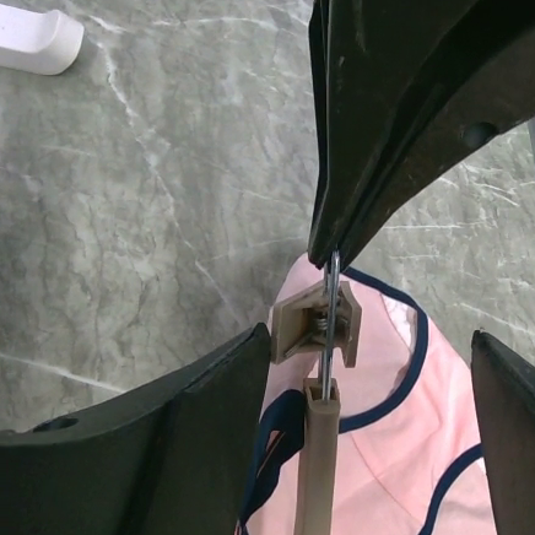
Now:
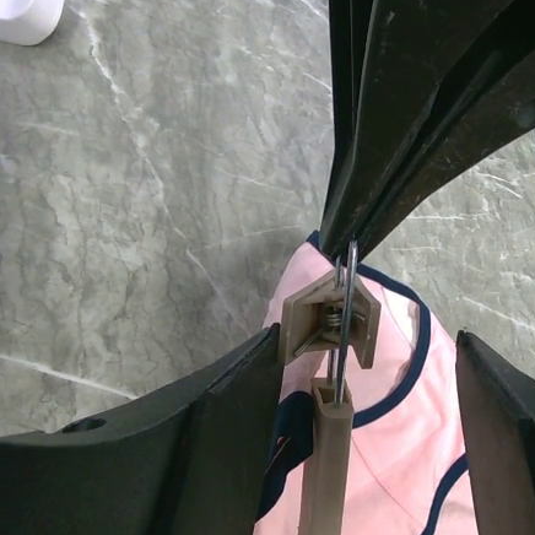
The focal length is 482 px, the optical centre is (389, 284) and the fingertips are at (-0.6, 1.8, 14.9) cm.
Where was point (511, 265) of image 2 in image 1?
[508, 272]
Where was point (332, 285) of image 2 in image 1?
[321, 292]
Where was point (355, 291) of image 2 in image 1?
[340, 296]
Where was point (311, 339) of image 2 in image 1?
[301, 341]
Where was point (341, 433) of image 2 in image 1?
[329, 428]
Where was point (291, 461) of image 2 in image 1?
[284, 456]
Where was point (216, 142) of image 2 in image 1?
[223, 160]
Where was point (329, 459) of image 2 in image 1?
[318, 453]
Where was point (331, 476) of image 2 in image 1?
[321, 470]
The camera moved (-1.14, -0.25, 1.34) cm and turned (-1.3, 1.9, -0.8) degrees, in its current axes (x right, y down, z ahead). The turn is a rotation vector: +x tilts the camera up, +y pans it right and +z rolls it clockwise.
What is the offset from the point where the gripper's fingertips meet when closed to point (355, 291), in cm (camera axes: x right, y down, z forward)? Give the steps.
Match in image 1: (340, 296)
Lens distortion: small
Corrected for the turn = (340, 296) rotated by (1.3, -1.9, 0.8) degrees = (324, 284)
Parallax in x = 324 - 355 = -31 px
Pixels from centre = 324 - 389 = -65 px
Depth = (focal length * move right - pixels from centre * move ahead) / parallax = (482 * (-1.14) - (-65) * 1.34) / (-31) = (-549.48 - (-87.1)) / (-31) = -462.38 / (-31) = 14.9 cm
Right of the camera = (x - centre x) * depth / focal length = (355 - 389) * 14.9 / 482 = -1.1 cm
Down from the camera = (y - centre y) * depth / focal length = (291 - 284) * 14.9 / 482 = 0.2 cm
From the fingertips = (right, down, depth) - fingertips = (-1.1, 0.2, 14.9) - (-0.6, 1.8, 14.9) = (-0.5, -1.6, 0.0) cm
Between the fingers? maybe
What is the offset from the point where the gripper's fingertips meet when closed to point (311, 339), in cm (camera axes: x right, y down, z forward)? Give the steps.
Match in image 1: (301, 341)
Lens distortion: small
Corrected for the turn = (301, 341) rotated by (1.3, -1.9, 0.8) degrees = (284, 329)
Parallax in x = 284 - 311 = -27 px
Pixels from centre = 284 - 389 = -105 px
Depth = (focal length * move right - pixels from centre * move ahead) / parallax = (482 * (-1.14) - (-105) * 1.34) / (-27) = (-549.48 - (-140.7)) / (-27) = -408.78 / (-27) = 15.1 cm
Right of the camera = (x - centre x) * depth / focal length = (311 - 389) * 15.1 / 482 = -2.4 cm
Down from the camera = (y - centre y) * depth / focal length = (339 - 284) * 15.1 / 482 = 1.7 cm
From the fingertips = (right, down, depth) - fingertips = (-2.4, 1.7, 15.1) - (-0.6, 1.8, 14.9) = (-1.8, -0.1, 0.2) cm
Between the fingers? yes
